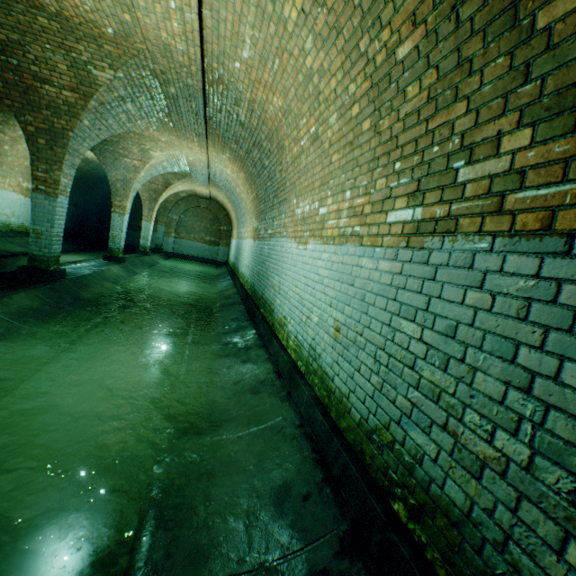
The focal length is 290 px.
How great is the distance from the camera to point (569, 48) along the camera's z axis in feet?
3.67

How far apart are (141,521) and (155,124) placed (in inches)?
333

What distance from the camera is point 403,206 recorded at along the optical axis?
6.71 ft

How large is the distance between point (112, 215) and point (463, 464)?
41.1 ft

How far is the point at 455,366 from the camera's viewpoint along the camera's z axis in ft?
4.84

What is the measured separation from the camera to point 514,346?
121cm

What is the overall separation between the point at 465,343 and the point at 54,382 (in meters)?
4.36

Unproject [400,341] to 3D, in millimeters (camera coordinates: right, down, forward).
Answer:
(745, 353, 1899)

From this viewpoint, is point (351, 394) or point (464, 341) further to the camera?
point (351, 394)

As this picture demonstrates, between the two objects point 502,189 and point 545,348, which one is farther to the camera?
point 502,189

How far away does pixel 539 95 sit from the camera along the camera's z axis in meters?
1.22

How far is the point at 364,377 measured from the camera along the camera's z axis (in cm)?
223

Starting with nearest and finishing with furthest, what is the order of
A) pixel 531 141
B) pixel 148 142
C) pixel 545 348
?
pixel 545 348 < pixel 531 141 < pixel 148 142

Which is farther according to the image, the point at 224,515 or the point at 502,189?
the point at 224,515

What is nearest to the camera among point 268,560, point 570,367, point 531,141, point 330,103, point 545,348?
point 570,367

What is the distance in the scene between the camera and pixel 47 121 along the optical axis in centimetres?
568

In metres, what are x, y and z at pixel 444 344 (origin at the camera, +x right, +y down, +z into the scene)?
(0.85, 0.31, 1.56)

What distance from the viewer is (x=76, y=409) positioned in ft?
10.2

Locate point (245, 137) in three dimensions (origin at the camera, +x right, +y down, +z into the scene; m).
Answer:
(-0.96, -3.38, 6.46)

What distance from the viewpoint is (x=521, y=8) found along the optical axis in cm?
127

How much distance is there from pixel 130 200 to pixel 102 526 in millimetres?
11330

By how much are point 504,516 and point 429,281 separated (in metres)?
1.11

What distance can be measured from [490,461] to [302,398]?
202cm
